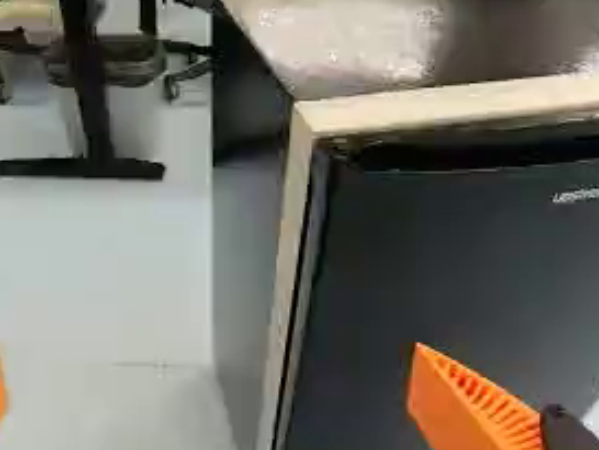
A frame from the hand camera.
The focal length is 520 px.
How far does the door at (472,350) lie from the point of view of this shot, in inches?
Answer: 23 in
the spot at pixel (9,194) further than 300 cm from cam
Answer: no
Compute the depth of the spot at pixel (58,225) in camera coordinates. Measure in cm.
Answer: 143 cm
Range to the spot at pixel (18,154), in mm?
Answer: 1691 mm
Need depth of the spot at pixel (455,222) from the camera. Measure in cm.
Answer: 45 cm
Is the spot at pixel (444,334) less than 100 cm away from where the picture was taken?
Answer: yes
